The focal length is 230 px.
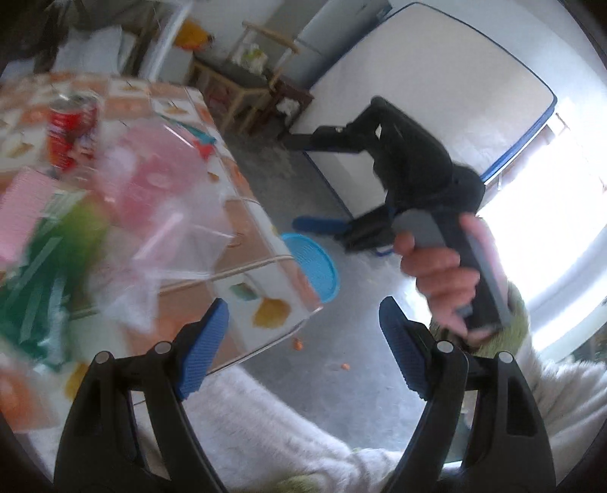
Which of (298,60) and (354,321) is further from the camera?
(298,60)

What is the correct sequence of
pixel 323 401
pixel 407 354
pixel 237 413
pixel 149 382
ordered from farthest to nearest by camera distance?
pixel 323 401 → pixel 237 413 → pixel 407 354 → pixel 149 382

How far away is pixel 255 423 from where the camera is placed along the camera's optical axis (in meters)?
0.174

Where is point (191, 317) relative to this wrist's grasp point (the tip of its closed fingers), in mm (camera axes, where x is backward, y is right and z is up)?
(-47, -100, -32)

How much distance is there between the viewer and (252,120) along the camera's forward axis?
4.775 feet

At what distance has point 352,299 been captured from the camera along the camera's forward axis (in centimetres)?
110.2

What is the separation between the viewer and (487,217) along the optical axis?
1938mm

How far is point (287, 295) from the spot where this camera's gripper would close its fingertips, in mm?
132

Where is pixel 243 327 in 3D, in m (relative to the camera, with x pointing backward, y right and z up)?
(-0.203, -0.058, -0.081)

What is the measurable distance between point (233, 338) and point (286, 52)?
6.508ft

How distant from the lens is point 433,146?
0.137 metres

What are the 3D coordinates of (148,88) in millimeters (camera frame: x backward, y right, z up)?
(-334, -337, 327)

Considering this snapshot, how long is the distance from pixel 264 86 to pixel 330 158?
751mm

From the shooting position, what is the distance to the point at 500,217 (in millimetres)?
1844

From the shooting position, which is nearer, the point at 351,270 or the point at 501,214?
the point at 351,270

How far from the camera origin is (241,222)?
0.934 ft

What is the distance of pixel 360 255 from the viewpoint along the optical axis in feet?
4.577

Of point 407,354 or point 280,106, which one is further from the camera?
point 280,106

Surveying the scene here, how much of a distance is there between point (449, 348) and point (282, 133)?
182.4 centimetres

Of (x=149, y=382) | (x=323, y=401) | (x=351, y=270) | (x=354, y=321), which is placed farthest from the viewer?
(x=351, y=270)

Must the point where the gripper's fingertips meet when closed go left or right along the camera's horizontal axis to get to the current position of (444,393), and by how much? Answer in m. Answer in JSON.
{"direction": "right", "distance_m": 0.041}

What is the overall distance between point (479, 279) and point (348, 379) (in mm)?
846

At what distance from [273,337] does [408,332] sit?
163mm

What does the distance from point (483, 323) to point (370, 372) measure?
36.89 inches

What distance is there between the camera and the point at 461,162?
1.127 m

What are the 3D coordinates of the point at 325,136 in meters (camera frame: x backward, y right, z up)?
(-0.148, 0.013, 0.071)

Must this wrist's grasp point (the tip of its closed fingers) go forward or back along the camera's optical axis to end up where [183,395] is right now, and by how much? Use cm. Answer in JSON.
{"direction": "back", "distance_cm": 7.4}
